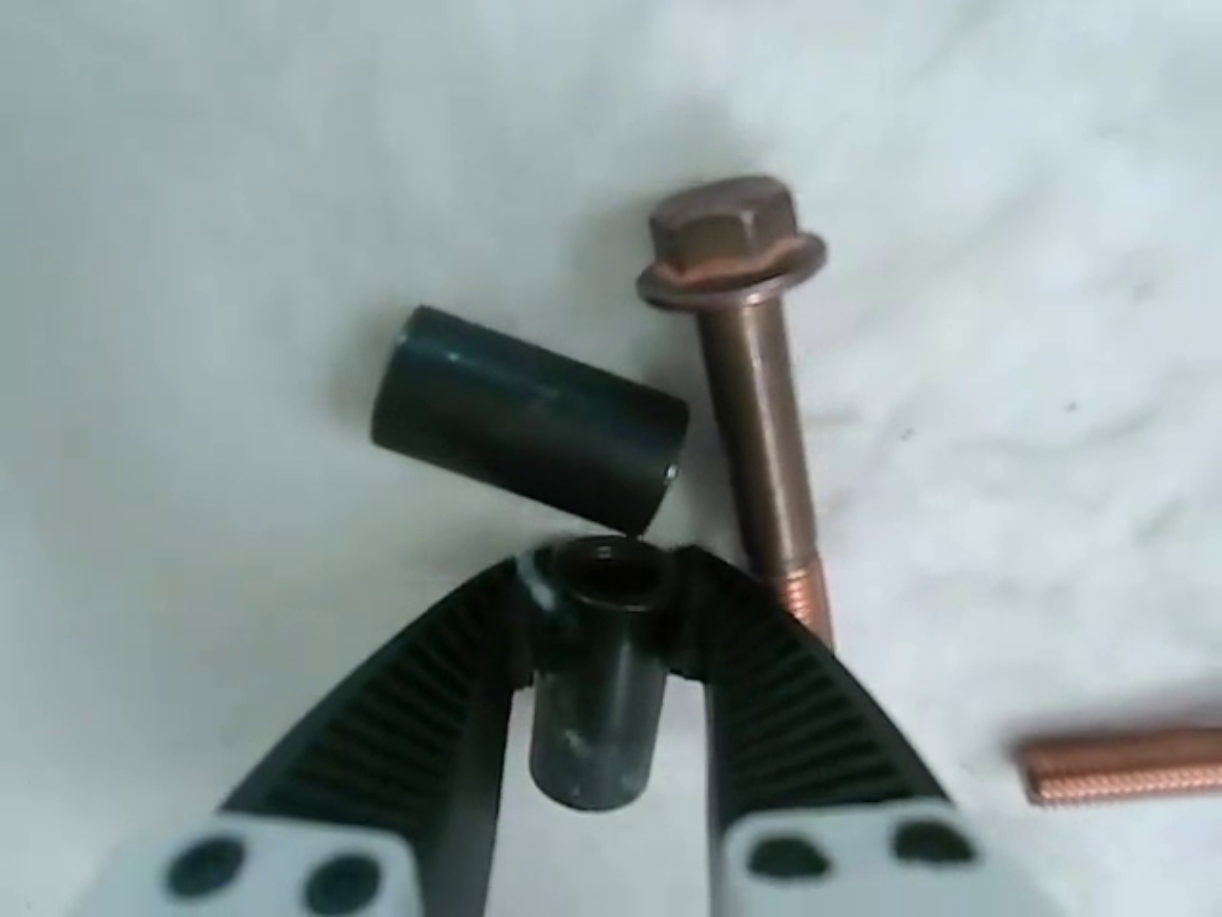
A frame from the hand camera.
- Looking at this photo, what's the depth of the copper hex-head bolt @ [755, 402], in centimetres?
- Depth: 10.8 cm.
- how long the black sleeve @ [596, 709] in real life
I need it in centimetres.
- Approximately 4.1 cm.
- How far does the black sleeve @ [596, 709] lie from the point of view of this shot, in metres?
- Around 0.119 m.
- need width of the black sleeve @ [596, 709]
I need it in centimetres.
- 1.9 cm wide.
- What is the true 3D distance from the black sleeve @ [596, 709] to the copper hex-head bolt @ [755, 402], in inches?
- About 1.9 in apart.
